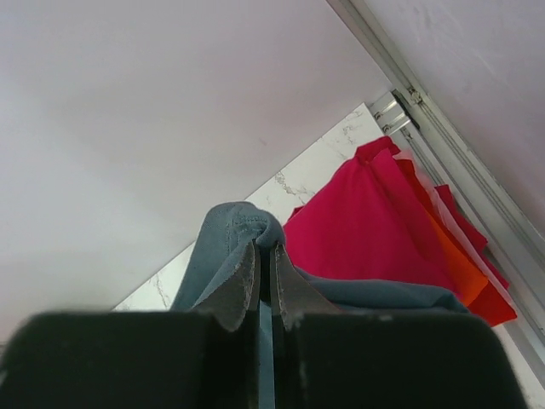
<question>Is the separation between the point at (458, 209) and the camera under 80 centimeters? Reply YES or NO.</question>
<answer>YES</answer>
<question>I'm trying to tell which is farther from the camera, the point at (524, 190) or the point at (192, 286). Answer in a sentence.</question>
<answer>Between the point at (192, 286) and the point at (524, 190), the one that lies farther from the camera is the point at (524, 190).</answer>
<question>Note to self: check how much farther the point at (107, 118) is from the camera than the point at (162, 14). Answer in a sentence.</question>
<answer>The distance from the camera to the point at (107, 118) exceeds that to the point at (162, 14) by 8.6 centimeters.</answer>
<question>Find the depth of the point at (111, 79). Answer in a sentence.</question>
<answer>The estimated depth of the point at (111, 79) from the camera is 39.9 centimeters.</answer>
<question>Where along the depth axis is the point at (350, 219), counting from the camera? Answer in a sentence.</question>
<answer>From where the picture was taken, the point at (350, 219) is about 39.2 centimeters away.</answer>
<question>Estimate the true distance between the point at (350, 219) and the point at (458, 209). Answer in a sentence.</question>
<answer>The distance from the point at (350, 219) to the point at (458, 209) is 14.5 centimeters.</answer>
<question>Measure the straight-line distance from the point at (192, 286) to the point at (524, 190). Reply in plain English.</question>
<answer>Straight-line distance, the point at (192, 286) to the point at (524, 190): 32.9 centimeters.</answer>
